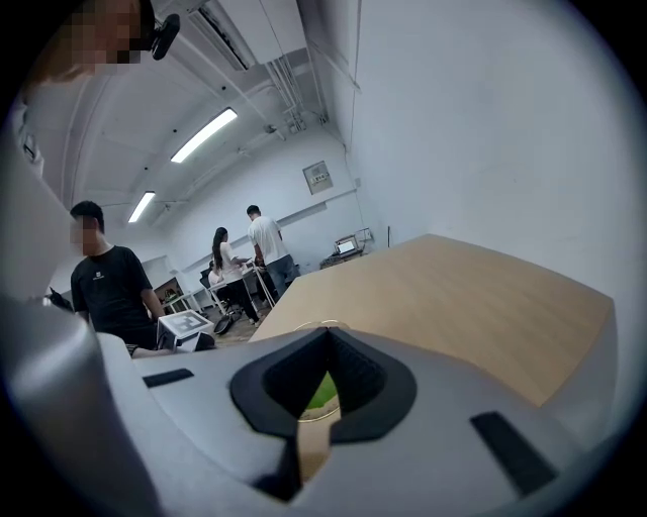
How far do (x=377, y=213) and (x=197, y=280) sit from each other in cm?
511.0

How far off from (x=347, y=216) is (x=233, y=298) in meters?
3.106

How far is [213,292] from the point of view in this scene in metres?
2.845

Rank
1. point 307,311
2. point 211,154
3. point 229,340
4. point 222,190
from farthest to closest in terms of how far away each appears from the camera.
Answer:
point 222,190 > point 211,154 > point 229,340 > point 307,311

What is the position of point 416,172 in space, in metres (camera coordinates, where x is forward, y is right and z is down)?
(0.818, 0.573, -0.535)

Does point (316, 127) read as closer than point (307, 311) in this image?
No

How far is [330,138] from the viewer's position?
2.563m

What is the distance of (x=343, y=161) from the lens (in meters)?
2.654

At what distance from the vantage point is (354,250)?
2759mm

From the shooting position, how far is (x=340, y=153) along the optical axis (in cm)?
262.6

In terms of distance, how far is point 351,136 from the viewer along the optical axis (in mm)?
1859

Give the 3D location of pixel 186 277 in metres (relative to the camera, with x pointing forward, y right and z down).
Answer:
(3.840, -4.417, 0.669)

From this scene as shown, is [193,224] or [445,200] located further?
[193,224]

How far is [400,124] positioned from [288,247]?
9.647ft

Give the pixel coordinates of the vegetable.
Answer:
(325, 393)

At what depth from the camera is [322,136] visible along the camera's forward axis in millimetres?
2567

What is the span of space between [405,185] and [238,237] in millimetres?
3525

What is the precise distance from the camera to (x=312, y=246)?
3214 mm
